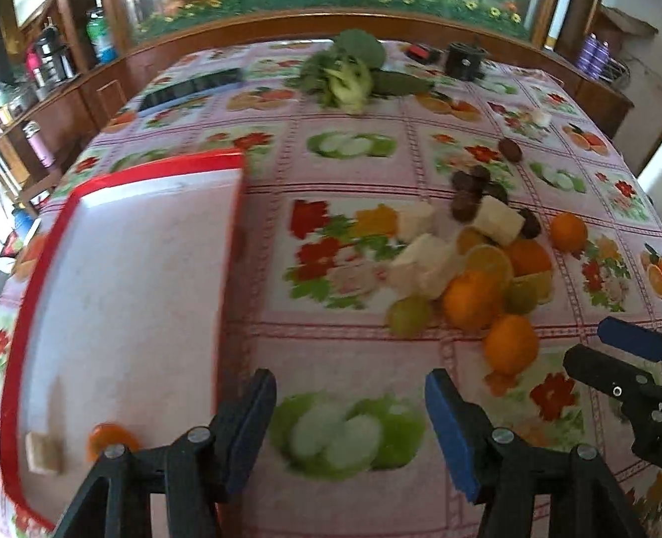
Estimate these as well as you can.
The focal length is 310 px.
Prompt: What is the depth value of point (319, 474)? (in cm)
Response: Roughly 13.3 cm.

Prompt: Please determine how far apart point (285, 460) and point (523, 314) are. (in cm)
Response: Roughly 17.3 cm.

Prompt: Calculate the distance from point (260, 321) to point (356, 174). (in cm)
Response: Roughly 14.7 cm.

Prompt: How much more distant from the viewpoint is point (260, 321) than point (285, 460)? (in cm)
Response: Roughly 4.5 cm.

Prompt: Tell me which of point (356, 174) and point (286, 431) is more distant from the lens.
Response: Point (356, 174).

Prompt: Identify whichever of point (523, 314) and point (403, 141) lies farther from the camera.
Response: Point (403, 141).

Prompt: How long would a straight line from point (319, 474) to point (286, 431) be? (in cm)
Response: Roughly 2.9 cm.

